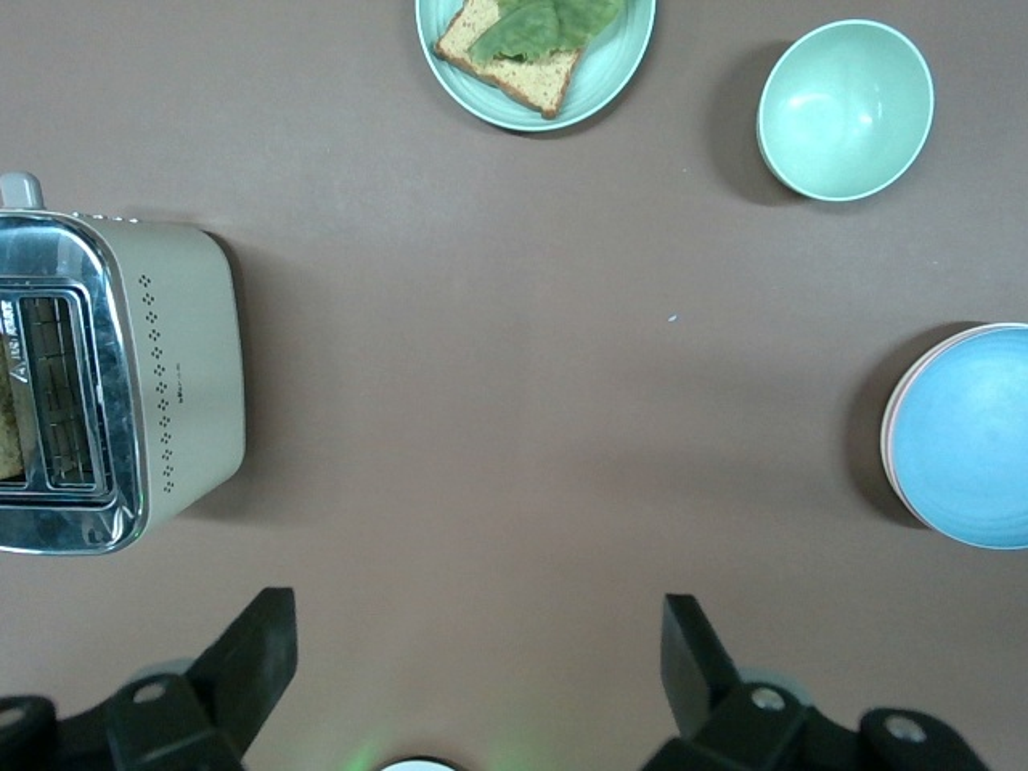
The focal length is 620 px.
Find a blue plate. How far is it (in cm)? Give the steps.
Pixel: (964, 439)
Edge pixels: (953, 336), (953, 538)
Apparent span = 538 - 336 = 202 px
Real span ≈ 18.8 cm
Depth = focal length × real span / apparent span = 620 × 18.8 / 202 = 57.7 cm
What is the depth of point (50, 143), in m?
0.576
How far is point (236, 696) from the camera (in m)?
0.120
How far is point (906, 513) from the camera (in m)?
0.606
